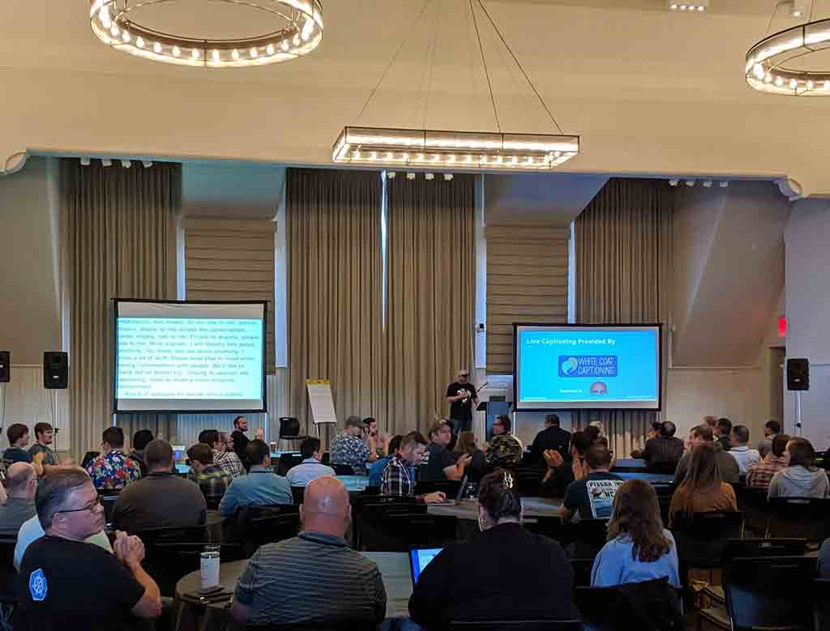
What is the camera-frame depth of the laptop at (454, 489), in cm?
721.9
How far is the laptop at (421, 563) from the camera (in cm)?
425.4
